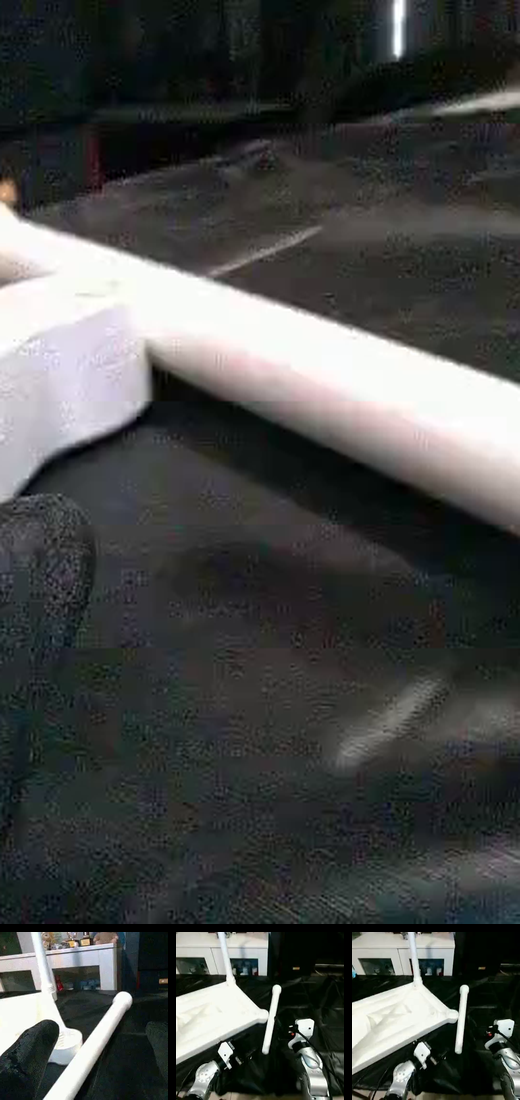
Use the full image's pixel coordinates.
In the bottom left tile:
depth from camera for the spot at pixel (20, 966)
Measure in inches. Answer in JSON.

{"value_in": 32.4}

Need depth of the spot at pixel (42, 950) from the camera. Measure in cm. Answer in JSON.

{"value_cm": 50.2}

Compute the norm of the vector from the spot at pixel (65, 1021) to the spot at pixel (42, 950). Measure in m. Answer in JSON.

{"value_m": 0.293}

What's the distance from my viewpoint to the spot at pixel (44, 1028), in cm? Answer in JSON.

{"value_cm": 8.6}

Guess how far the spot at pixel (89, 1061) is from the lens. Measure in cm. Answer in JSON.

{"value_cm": 19.3}

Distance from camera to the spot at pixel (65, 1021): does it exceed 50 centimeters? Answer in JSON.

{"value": false}

